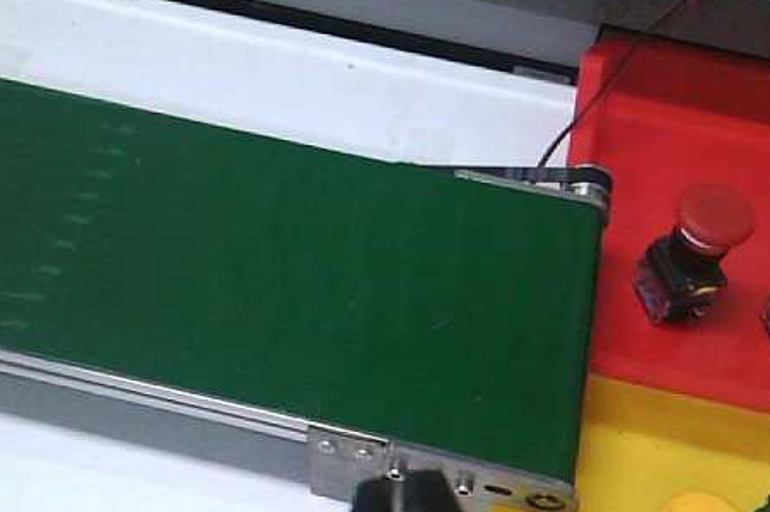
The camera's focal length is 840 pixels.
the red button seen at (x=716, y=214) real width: 3.7 centimetres
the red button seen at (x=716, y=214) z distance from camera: 40.9 centimetres
